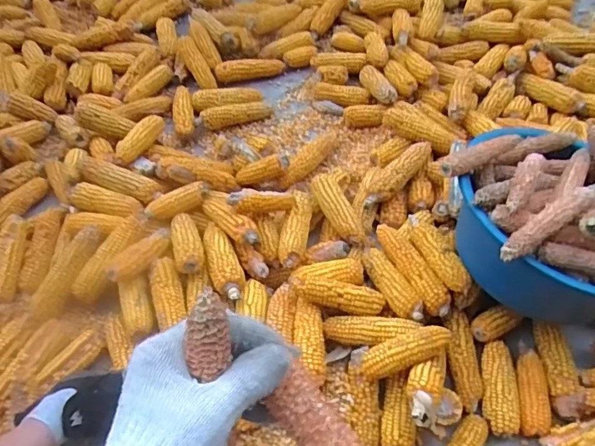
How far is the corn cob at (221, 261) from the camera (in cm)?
81.5
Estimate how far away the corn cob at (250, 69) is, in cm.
122.0
